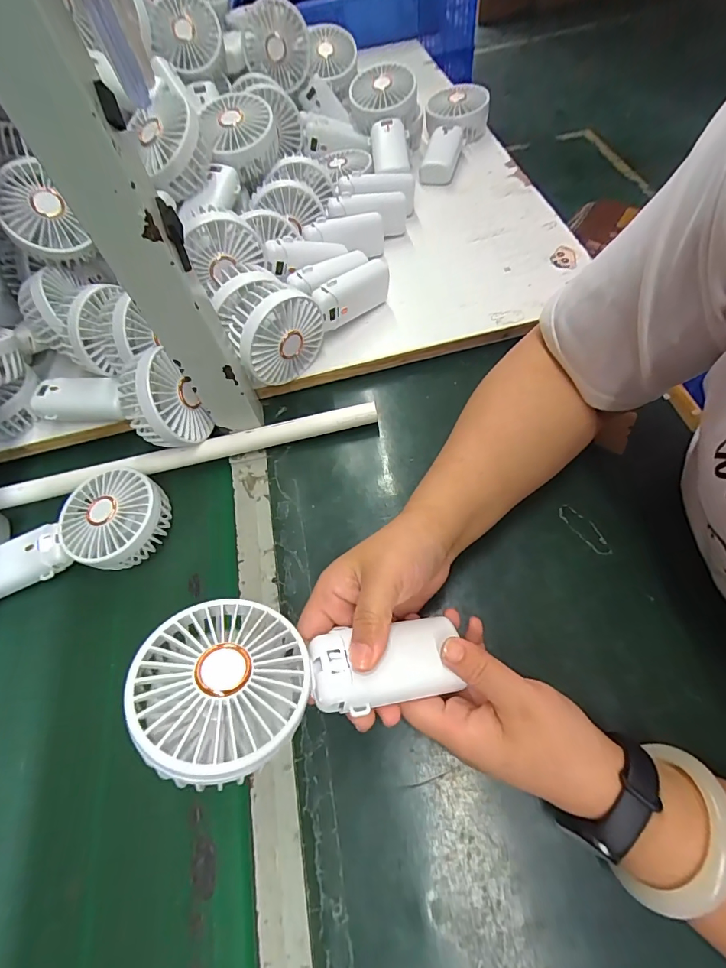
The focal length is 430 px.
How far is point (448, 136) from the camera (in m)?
0.576
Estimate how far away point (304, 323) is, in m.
0.398
